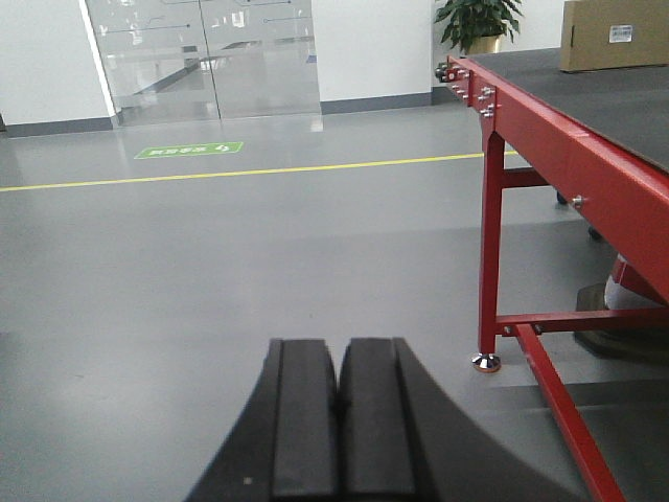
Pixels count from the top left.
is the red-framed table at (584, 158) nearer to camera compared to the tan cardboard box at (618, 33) Yes
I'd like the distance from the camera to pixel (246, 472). Approx. 8.3 cm
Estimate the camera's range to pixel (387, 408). Approx. 10.0 cm
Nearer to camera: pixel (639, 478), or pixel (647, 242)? Pixel (647, 242)
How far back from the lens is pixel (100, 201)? Approx. 288.3 cm
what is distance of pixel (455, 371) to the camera Approx. 144.6 cm
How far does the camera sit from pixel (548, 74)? Approx. 124.7 cm
